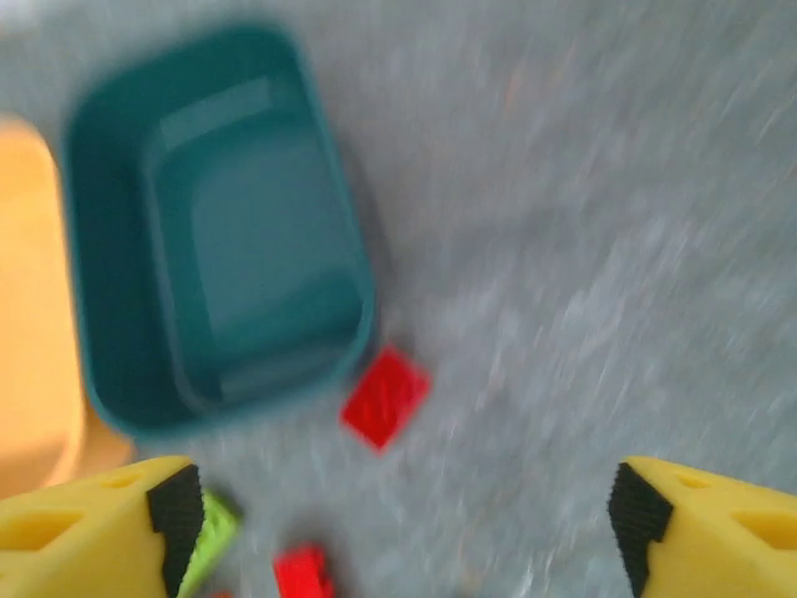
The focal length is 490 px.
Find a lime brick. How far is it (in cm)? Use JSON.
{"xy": [214, 523], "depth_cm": 28.2}
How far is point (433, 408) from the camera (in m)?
0.285
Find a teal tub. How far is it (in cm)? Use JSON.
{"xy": [212, 237], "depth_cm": 33.5}
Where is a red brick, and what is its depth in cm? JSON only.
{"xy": [386, 396], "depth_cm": 27.2}
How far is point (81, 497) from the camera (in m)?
0.072
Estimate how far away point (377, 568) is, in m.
0.270
